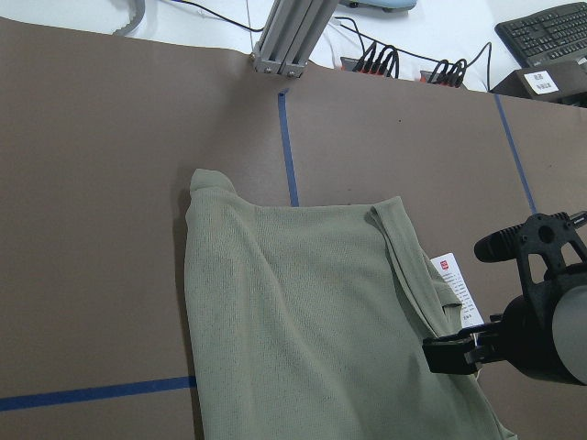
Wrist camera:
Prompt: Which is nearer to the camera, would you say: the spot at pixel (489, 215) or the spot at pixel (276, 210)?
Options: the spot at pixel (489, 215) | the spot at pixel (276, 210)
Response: the spot at pixel (276, 210)

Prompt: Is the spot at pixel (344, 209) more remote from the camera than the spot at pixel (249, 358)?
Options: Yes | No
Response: Yes

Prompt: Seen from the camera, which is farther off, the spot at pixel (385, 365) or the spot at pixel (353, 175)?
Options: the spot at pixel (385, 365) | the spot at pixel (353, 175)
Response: the spot at pixel (353, 175)

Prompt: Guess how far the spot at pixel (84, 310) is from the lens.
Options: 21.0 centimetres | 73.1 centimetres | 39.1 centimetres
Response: 39.1 centimetres

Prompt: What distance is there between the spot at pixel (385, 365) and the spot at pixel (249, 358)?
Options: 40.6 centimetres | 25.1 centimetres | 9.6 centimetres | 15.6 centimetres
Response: 15.6 centimetres

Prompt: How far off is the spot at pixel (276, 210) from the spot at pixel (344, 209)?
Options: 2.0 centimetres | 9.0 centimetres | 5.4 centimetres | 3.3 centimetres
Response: 9.0 centimetres

